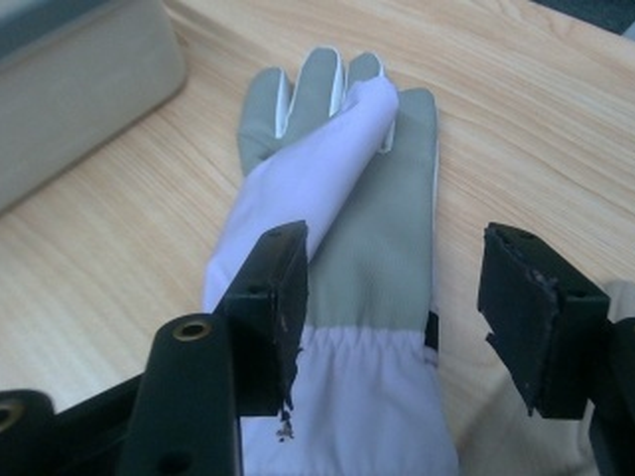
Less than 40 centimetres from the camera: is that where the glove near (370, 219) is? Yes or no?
yes
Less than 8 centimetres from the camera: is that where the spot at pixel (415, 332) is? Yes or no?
no
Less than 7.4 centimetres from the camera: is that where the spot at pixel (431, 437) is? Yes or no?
no
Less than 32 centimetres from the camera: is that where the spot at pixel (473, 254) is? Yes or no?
yes
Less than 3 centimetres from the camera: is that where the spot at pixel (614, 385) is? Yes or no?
no
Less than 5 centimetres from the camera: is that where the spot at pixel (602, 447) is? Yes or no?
no
